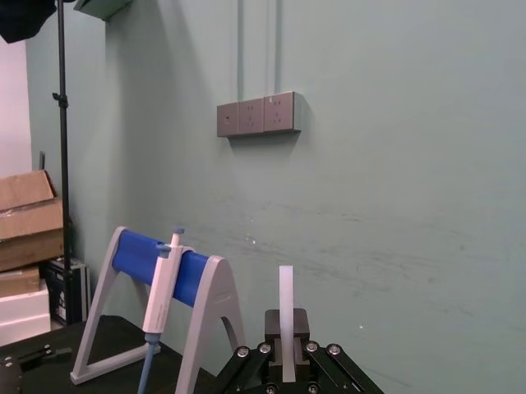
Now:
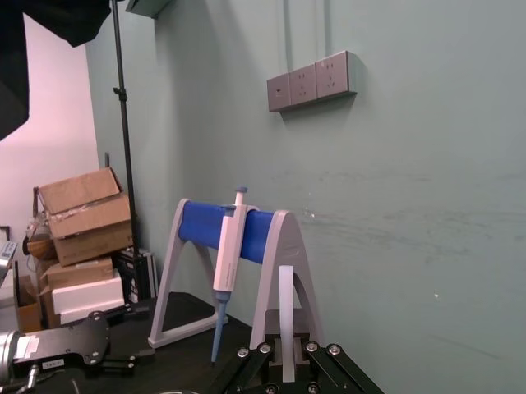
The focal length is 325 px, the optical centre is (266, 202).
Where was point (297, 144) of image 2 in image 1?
[242, 172]
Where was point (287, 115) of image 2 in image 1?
[234, 142]
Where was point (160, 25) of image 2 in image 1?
[112, 29]
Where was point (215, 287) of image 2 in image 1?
[145, 329]
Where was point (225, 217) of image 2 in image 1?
[160, 259]
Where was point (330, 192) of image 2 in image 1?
[271, 222]
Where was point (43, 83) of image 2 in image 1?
out of view
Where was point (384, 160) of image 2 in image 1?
[322, 197]
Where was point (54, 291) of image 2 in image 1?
out of view
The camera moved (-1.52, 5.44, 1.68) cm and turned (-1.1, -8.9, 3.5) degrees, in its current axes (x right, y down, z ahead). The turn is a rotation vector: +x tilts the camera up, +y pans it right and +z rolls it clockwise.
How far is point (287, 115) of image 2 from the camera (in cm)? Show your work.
Match in image 1: (234, 142)
Lens distortion: small
Without the rotation = (234, 142) rotated by (1.1, 8.9, -3.5) degrees = (281, 136)
Shift in y = 136 − 115 = 21 px
Pixels from centre = 136 − 202 = -66 px
Depth = (focal length × move down − pixels from centre × move ahead) / shift = (325 × 5.44 − (-66) × 1.68) / 21 = (1768 − (-110.88)) / 21 = 1878.88 / 21 = 89.5 cm
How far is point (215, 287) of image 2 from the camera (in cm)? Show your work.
Match in image 1: (145, 329)
Lens distortion: small
Without the rotation = (145, 329) rotated by (1.1, 8.9, -3.5) degrees = (208, 322)
Shift in y = 322 − 287 = 35 px
Pixels from centre = 322 − 202 = 120 px
Depth = (focal length × move down − pixels from centre × move ahead) / shift = (325 × 5.44 − 120 × 1.68) / 35 = (1768 − 201.6) / 35 = 1566.4 / 35 = 44.8 cm
